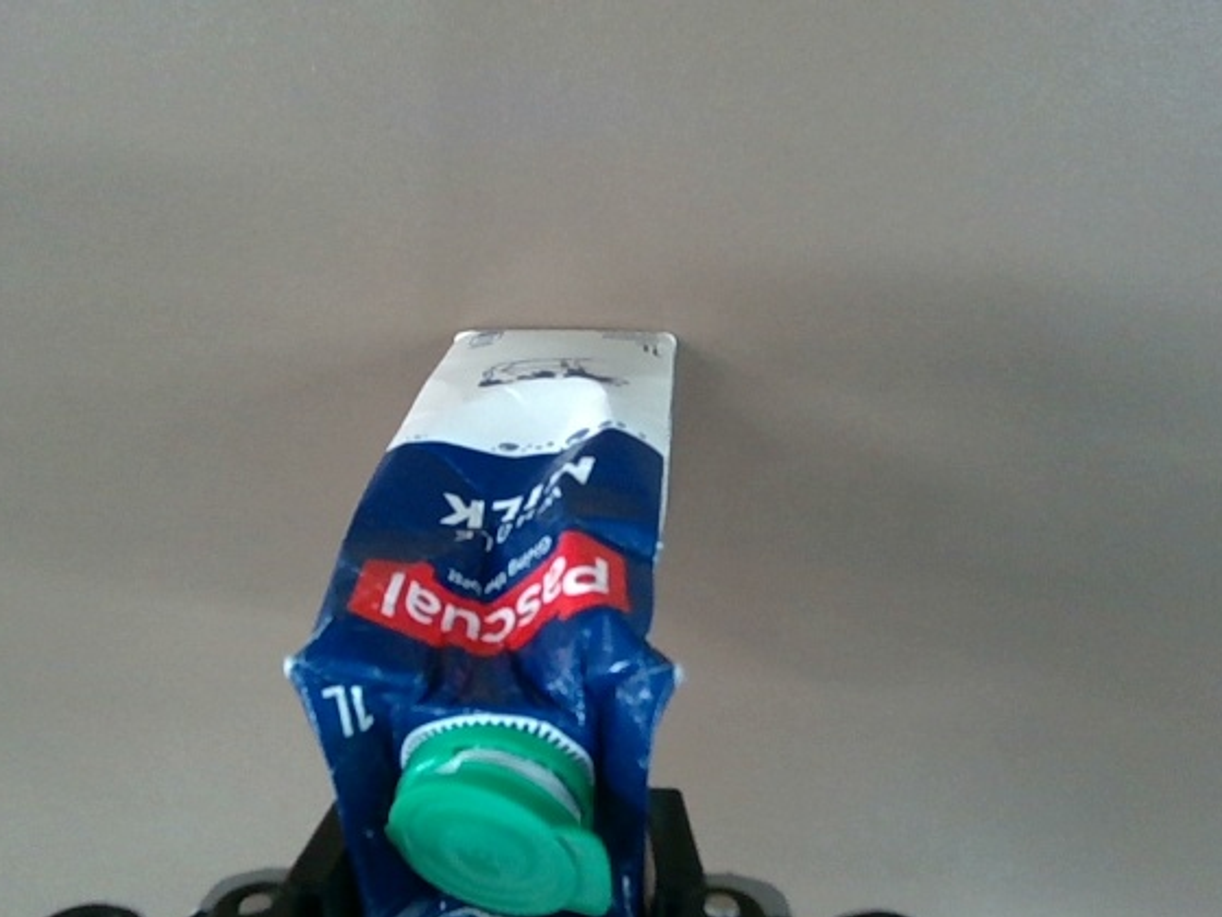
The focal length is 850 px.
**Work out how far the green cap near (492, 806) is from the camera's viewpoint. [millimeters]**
Around 118 mm.

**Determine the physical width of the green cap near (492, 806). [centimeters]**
I'd put it at 2.9 cm.

